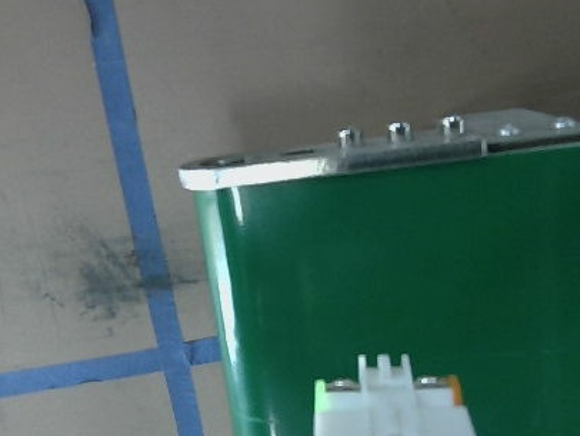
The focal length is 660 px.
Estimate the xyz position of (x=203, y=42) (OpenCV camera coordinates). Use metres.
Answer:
(-0.030, -0.062, 0.237)

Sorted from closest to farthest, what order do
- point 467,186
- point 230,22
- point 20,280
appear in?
point 467,186
point 230,22
point 20,280

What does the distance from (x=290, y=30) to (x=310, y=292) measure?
0.332 ft

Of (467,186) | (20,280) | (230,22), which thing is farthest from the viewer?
(20,280)

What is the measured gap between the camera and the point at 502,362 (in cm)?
19.0

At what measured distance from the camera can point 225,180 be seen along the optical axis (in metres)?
0.17

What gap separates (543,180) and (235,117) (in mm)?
114

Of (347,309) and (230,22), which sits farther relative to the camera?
(230,22)

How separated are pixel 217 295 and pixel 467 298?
0.07m

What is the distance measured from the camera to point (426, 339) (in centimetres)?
18.8

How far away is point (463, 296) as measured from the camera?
0.18 metres

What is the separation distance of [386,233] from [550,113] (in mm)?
104

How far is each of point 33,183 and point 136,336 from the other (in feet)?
0.23

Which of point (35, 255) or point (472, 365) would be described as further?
point (35, 255)

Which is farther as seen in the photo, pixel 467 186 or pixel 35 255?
pixel 35 255

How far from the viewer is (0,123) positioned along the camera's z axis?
0.799ft

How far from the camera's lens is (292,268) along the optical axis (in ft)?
0.60

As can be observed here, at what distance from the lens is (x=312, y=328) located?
0.19m

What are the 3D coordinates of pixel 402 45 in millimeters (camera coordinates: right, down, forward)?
(40, -62, 238)

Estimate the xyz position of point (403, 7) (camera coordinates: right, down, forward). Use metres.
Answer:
(0.040, -0.074, 0.235)

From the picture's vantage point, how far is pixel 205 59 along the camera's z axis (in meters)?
0.24

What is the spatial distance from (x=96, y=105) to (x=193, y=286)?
0.246ft

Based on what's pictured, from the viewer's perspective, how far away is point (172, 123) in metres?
0.24
